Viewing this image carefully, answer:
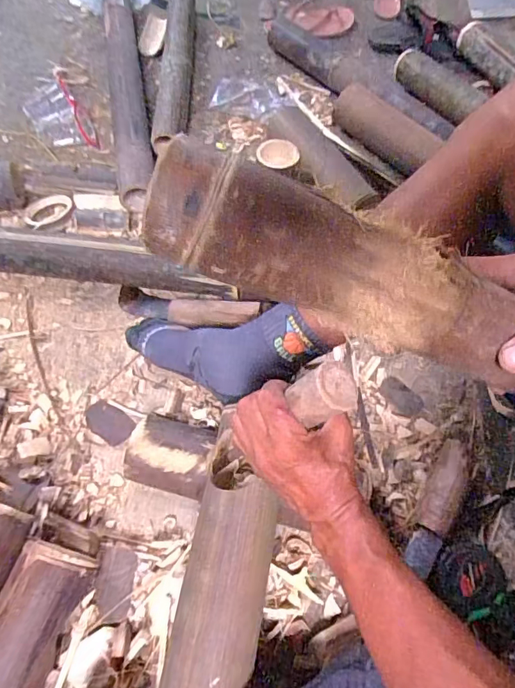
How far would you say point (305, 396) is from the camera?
36.9 cm

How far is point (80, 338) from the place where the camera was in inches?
25.95

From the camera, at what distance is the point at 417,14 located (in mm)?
1026

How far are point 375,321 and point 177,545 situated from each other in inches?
15.49

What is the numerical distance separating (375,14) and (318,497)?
3.819 feet

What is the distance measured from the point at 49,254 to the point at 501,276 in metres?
0.58

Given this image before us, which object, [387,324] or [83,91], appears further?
[83,91]

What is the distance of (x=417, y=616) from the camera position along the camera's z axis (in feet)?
1.04

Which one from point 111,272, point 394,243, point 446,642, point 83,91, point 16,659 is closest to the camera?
point 394,243

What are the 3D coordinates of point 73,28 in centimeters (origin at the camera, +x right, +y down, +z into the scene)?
(-38.9, -67.5, 100.3)

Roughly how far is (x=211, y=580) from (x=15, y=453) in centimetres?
29.4

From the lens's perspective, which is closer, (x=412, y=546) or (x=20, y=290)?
(x=412, y=546)

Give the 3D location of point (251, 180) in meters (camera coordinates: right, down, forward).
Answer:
(-0.002, -0.083, 0.234)

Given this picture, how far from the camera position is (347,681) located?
0.43m

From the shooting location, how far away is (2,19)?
101.3cm

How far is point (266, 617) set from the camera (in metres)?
0.50

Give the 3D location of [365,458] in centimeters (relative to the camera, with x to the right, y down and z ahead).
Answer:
(14.2, 14.9, 59.1)

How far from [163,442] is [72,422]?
13.9 centimetres

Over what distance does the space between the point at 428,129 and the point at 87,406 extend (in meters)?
0.72

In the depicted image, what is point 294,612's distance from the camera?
0.50m

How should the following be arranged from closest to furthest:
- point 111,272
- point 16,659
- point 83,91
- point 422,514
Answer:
point 16,659 → point 422,514 → point 111,272 → point 83,91

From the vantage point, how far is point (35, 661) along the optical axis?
43.7 cm

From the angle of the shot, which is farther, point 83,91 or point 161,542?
point 83,91
